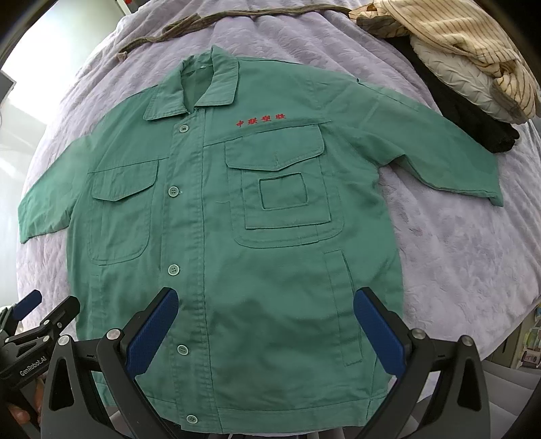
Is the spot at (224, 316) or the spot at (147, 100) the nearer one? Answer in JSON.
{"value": "spot at (224, 316)"}

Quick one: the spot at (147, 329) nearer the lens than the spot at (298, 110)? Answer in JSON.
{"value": true}

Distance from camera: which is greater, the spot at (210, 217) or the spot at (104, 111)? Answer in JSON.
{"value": "spot at (104, 111)"}

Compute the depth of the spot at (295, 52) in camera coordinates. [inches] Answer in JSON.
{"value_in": 11.8}

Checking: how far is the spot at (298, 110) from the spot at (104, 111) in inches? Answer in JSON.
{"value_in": 17.1}

